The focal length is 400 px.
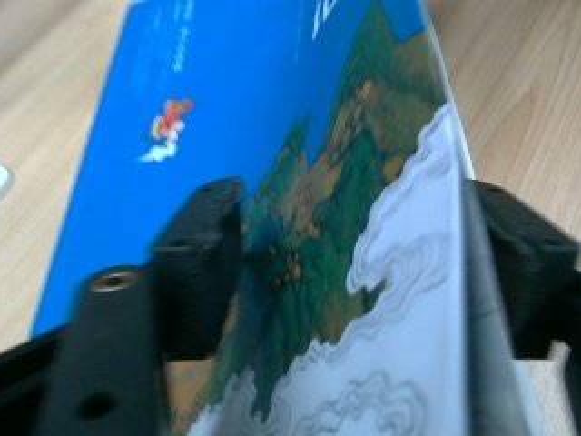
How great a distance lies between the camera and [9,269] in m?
0.205

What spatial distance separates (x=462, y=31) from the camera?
8.04 inches

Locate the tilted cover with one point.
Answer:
(280, 137)

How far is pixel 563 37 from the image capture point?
186mm

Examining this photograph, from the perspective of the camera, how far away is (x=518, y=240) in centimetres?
7.0

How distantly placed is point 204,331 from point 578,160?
0.163 meters

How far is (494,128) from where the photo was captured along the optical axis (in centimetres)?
17.2

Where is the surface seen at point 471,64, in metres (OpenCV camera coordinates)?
(0.091, -0.078, 0.192)

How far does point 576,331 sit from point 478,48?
0.175 m

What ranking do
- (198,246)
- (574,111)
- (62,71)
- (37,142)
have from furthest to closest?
1. (62,71)
2. (37,142)
3. (574,111)
4. (198,246)

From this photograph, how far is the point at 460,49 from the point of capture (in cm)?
19.9

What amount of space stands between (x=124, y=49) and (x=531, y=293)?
22.6cm

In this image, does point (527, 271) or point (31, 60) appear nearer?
point (527, 271)

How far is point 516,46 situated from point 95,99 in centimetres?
24.3

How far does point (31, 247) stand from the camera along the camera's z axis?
0.682 ft

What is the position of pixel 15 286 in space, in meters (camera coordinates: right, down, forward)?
(-0.132, 0.033, 0.199)

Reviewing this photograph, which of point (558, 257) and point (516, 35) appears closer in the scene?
point (558, 257)

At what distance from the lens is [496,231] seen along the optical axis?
74 mm
